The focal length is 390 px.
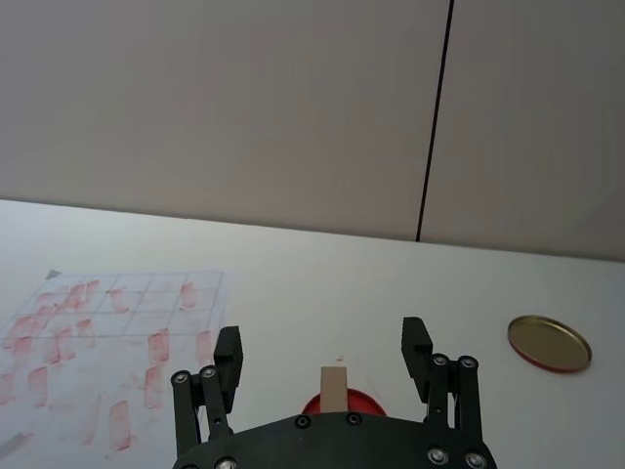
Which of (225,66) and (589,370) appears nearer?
(589,370)

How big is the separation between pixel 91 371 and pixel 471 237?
428 mm

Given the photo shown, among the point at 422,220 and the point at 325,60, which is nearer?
the point at 325,60

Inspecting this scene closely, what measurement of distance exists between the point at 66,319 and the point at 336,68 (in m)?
0.376

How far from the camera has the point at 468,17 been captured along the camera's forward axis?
0.362m

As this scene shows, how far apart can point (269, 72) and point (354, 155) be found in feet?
0.440

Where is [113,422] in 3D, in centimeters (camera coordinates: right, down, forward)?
(-15.3, 14.4, 29.2)

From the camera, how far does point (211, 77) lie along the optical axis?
0.442m

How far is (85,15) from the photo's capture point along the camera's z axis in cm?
43.6

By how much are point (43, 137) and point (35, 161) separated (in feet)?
0.150

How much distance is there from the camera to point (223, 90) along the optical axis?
1.467ft

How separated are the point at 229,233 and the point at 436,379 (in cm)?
39.8

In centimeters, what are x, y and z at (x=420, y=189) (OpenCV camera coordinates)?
(12.8, -5.4, 45.6)

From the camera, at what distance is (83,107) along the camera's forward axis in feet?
1.625

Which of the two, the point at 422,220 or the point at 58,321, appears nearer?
the point at 58,321

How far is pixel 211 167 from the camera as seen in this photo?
0.500 meters

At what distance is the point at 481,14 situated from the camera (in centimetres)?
35.9

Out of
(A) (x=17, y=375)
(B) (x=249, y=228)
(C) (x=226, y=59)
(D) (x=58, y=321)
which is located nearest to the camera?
(A) (x=17, y=375)

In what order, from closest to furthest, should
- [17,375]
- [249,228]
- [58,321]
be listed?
[17,375], [58,321], [249,228]

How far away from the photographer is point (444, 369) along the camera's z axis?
0.149 meters

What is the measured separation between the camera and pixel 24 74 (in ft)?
1.594

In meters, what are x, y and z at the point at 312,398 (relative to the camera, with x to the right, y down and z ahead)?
(-0.001, 0.130, 0.306)

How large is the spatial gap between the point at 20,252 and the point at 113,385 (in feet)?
0.855
